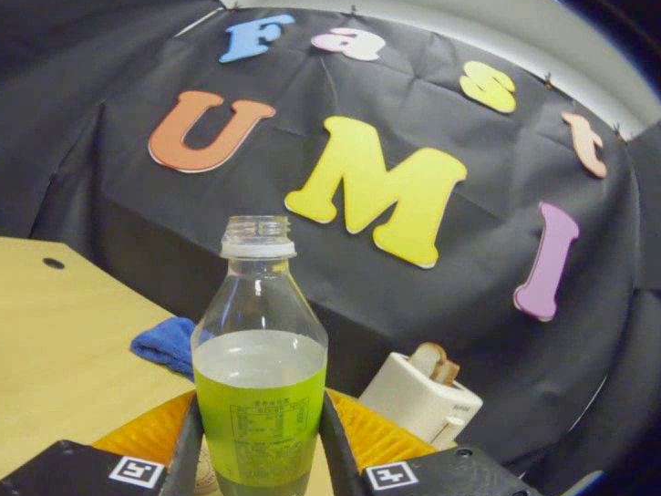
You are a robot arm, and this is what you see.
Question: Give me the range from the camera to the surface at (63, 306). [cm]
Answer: 35.4 cm

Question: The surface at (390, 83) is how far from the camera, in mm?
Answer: 758 mm

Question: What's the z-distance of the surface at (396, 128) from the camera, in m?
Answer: 0.711 m

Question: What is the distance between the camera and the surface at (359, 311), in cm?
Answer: 60.2 cm

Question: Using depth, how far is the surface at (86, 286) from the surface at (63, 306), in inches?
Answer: 6.5 in

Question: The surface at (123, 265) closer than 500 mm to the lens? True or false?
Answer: false

